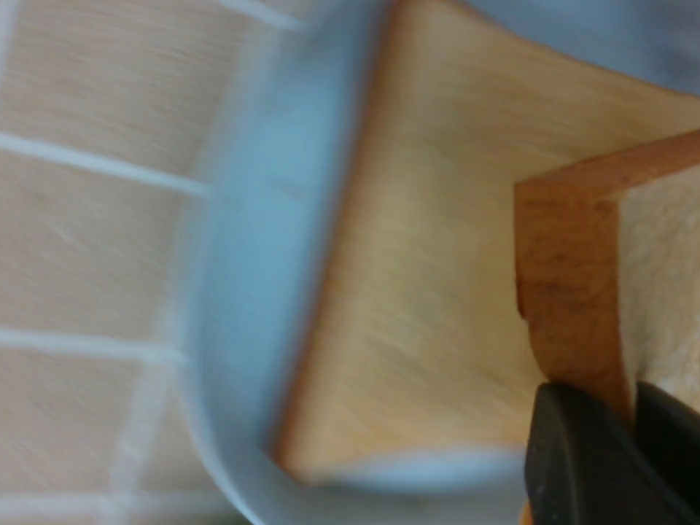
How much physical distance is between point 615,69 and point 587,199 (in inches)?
4.67

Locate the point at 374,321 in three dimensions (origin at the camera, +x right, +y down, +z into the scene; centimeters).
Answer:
(0.6, 1.4, 16.0)

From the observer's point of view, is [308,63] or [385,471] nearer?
[308,63]

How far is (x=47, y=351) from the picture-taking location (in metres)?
0.141

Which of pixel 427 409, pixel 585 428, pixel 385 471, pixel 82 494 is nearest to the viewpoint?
pixel 585 428

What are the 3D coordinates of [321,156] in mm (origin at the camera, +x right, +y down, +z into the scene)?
(-7, -26, 159)

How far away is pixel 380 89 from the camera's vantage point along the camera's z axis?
149 mm

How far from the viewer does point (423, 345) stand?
169mm

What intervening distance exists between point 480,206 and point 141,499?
11.1 centimetres

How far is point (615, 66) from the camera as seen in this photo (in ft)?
0.649

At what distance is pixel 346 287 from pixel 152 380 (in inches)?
2.01

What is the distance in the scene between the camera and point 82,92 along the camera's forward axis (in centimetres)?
13.1

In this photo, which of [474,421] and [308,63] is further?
[474,421]

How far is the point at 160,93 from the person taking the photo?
139 mm

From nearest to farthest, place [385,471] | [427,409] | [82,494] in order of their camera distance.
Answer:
[82,494] → [427,409] → [385,471]

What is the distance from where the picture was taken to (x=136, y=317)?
149 millimetres

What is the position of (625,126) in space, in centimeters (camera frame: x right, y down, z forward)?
(7.6, -3.8, 18.5)

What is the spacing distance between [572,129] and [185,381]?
0.389 ft

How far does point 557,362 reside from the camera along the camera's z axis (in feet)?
0.361

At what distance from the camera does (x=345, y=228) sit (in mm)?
151

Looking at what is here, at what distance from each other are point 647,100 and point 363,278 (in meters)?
0.099

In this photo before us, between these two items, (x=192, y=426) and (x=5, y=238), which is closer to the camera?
(x=5, y=238)
